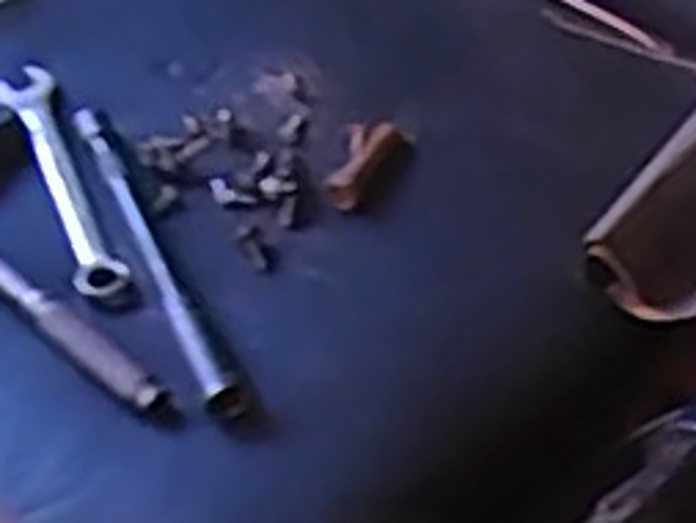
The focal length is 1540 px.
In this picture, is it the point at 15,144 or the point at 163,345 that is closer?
the point at 163,345

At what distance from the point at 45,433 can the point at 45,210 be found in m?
0.14

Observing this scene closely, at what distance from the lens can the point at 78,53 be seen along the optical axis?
814 millimetres

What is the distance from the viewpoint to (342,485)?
0.65 meters

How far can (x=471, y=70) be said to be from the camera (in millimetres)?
788

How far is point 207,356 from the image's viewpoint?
0.67 meters

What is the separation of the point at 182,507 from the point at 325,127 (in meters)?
0.23

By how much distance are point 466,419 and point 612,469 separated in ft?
0.22

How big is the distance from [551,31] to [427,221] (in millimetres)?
141

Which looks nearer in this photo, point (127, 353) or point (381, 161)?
point (127, 353)

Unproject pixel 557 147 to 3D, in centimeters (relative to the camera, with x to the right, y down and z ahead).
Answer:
(10.2, -5.6, 74.8)

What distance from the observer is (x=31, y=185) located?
29.97 inches

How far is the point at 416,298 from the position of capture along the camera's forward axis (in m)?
0.70

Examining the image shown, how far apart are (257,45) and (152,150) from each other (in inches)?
3.50

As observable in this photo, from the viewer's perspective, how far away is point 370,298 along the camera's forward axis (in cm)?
69.9

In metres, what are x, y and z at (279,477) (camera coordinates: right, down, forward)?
(-0.028, 0.089, 0.645)

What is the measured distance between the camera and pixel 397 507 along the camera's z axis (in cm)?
65.2

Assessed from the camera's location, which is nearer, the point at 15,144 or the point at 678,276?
the point at 678,276

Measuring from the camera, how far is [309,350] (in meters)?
0.68

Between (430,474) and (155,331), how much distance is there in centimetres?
13.6

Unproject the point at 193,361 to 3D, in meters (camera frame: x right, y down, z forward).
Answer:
(-0.065, 0.043, 0.671)
